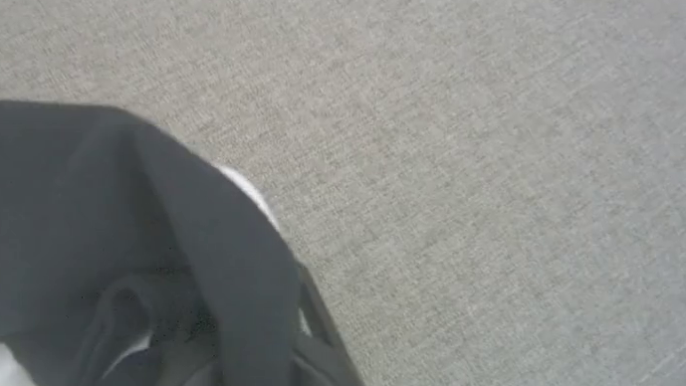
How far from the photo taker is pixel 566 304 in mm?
164

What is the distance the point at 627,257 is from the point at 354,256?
0.088 meters

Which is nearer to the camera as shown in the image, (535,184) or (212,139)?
(212,139)

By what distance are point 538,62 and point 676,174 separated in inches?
2.33

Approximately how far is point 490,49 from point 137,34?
12.7 cm

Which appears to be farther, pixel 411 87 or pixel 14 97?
pixel 411 87

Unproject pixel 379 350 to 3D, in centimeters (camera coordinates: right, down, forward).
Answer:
(1.1, 4.7, 14.6)

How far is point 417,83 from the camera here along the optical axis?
183 mm

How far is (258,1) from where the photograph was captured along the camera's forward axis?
184mm

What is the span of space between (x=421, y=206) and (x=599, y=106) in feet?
0.255

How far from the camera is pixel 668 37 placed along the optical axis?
215 millimetres

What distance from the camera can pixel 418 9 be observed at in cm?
19.7

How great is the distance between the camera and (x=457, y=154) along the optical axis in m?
0.175

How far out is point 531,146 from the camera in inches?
7.19

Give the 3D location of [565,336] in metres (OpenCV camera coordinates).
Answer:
(0.066, 0.044, 0.161)

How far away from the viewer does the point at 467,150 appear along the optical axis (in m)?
0.177

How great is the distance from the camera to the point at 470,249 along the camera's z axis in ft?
0.540

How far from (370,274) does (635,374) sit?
8.3 cm

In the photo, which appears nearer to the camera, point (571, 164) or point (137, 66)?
point (137, 66)

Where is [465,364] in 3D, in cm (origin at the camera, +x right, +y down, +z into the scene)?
(3.6, 5.1, 15.2)

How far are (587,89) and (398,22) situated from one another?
70mm
